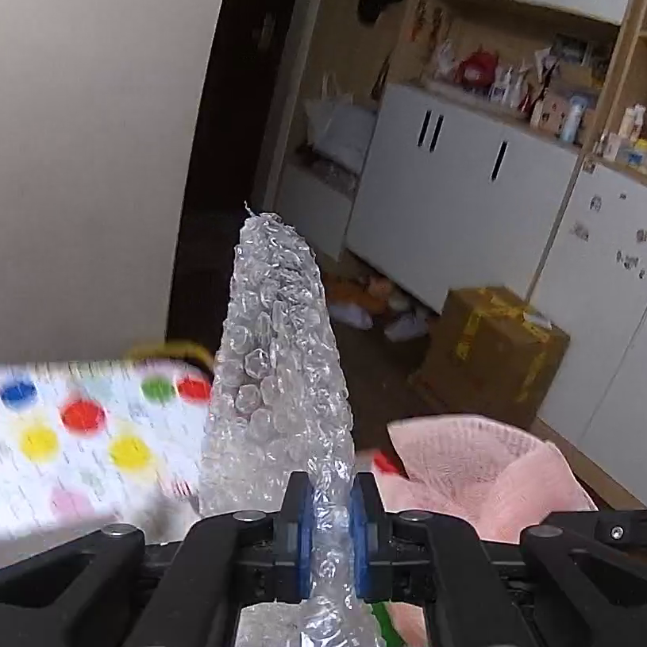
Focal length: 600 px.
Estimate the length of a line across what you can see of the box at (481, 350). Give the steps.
Physical size ≈ 40.4 cm
Opposite edges: (433, 331), (551, 379)
Apparent size = √((551 − 433)² + (379 − 331)²) = 127 px
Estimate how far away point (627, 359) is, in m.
1.616
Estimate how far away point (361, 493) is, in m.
0.123
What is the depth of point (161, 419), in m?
0.531
